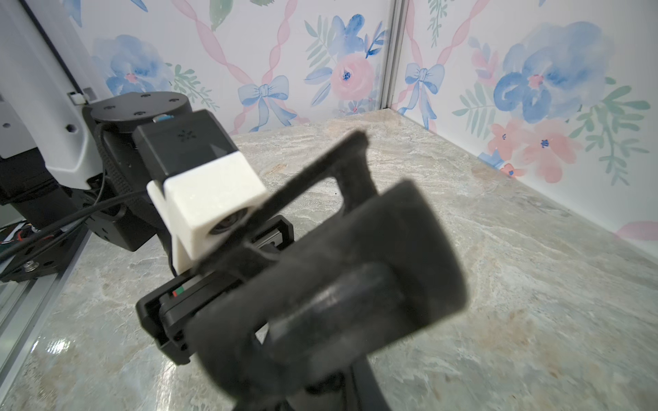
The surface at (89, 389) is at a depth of 20.8 cm.
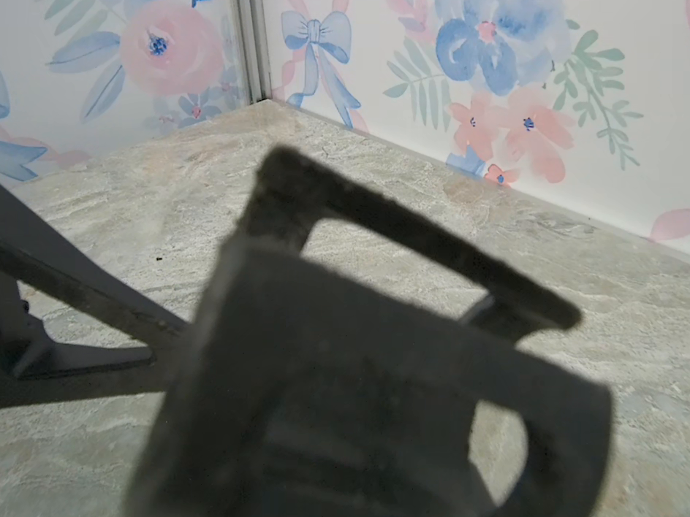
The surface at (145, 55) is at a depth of 65.4 cm.
